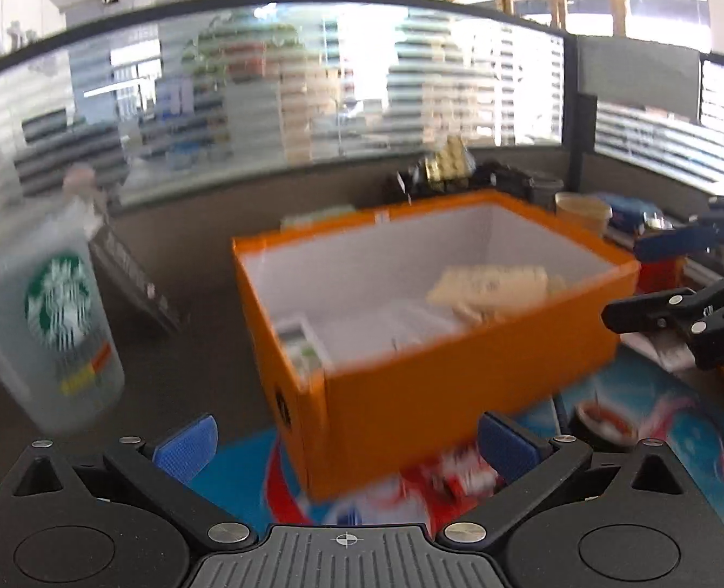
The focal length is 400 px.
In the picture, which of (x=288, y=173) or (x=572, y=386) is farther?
(x=288, y=173)

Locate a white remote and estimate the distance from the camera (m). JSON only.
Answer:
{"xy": [301, 346], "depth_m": 0.334}

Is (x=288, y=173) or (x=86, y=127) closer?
(x=86, y=127)

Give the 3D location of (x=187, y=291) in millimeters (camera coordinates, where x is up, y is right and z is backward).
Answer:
(4, -208, -451)

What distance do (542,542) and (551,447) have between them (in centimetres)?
4.9

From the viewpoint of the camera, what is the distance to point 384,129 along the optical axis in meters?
0.48

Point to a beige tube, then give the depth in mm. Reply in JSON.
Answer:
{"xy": [488, 284], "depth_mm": 322}

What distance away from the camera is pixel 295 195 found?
1.522ft

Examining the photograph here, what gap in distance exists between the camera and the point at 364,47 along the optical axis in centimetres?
42.3

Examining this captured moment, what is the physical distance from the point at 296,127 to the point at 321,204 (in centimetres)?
10.0

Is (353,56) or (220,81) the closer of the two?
(220,81)

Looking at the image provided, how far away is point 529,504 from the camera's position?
2.59 inches

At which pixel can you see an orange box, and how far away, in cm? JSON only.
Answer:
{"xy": [456, 382], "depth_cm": 21.6}

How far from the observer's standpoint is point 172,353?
363mm

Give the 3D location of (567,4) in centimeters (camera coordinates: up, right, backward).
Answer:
(312.8, 221.0, -305.9)

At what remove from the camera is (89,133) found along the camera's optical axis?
330 mm

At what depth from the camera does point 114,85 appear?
321 millimetres

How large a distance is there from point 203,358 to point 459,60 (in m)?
0.50

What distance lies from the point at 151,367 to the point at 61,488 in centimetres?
32.3

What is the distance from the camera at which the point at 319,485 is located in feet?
0.70
